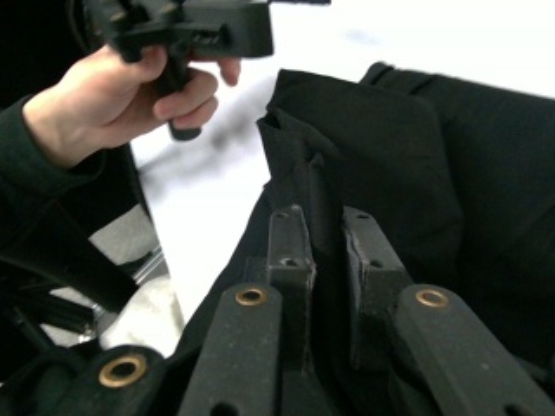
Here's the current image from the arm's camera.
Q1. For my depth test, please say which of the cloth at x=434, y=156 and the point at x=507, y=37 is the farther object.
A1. the point at x=507, y=37

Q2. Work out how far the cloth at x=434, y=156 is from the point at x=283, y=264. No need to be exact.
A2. 12 centimetres

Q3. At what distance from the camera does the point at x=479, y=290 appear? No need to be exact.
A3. 13 centimetres

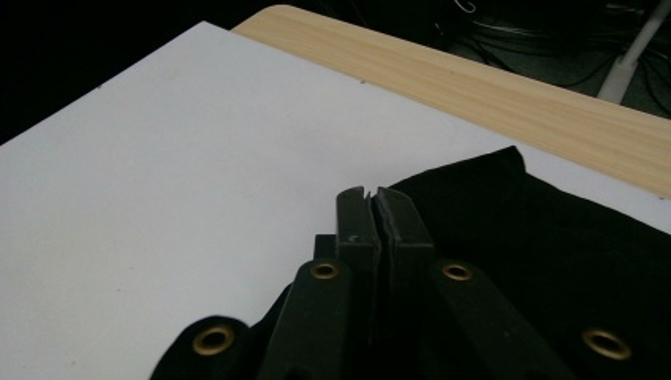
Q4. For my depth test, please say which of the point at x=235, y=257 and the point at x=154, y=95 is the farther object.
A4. the point at x=154, y=95

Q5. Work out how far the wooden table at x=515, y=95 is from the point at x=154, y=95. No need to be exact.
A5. 30 centimetres

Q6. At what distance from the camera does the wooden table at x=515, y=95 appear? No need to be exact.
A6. 28 centimetres

